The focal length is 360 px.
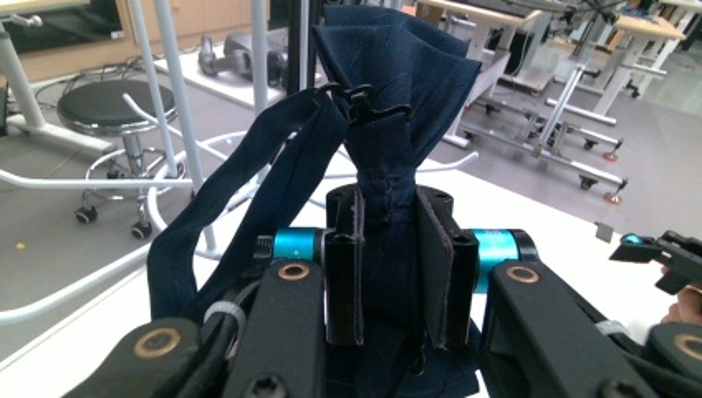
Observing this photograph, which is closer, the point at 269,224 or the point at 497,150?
the point at 269,224

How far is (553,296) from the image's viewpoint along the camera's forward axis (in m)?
0.064

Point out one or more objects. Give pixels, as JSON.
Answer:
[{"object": "navy bow tie", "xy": [389, 125]}]

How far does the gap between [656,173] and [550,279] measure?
8.981 ft

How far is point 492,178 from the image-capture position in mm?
1847

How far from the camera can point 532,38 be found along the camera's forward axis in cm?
298.8

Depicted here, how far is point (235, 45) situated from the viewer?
2.154 metres

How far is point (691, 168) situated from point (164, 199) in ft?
9.832

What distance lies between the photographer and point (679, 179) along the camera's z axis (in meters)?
2.098

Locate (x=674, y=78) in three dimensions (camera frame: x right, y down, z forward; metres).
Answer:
(3.589, -1.328, 3.961)

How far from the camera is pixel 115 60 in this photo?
7.354 ft

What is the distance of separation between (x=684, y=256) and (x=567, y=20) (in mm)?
1518

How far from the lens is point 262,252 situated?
0.274 feet

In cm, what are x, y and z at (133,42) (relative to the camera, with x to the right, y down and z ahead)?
(-140.3, -100.6, 229.5)

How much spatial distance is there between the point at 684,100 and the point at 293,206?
466.7 centimetres

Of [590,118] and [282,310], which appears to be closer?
[282,310]

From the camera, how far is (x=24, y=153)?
1.463 metres

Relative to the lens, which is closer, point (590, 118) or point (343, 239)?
point (343, 239)
